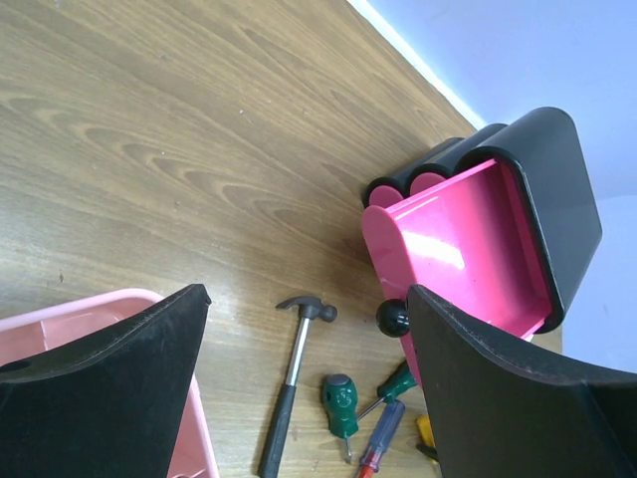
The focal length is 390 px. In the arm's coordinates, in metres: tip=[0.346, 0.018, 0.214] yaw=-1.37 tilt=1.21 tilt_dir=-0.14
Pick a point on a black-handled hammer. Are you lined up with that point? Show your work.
Black-handled hammer: pixel (294, 378)
Going straight down, the gripper lands at: (141, 307)
Error right in the image ≈ 0.138 m
Error up in the image ≈ -0.063 m
Image right, in the arm's axes = (cos(yaw), sin(yaw)) = (cos(-1.37), sin(-1.37)) = (0.199, -0.980)
Image up, in the arm's axes = (-sin(yaw), cos(yaw)) = (0.980, 0.199)
Move = error right · image right + error up · image up = 0.138 · (0.199, -0.980) + (-0.063) · (0.980, 0.199) = (-0.034, -0.148) m
Goal = tip + move = (0.346, 0.018) + (-0.034, -0.148) = (0.312, -0.130) m
Distance to move = √((-0.034)² + (-0.148)²) = 0.152 m
Lined up (within 0.02 m)? 0.152 ≥ 0.02, so no
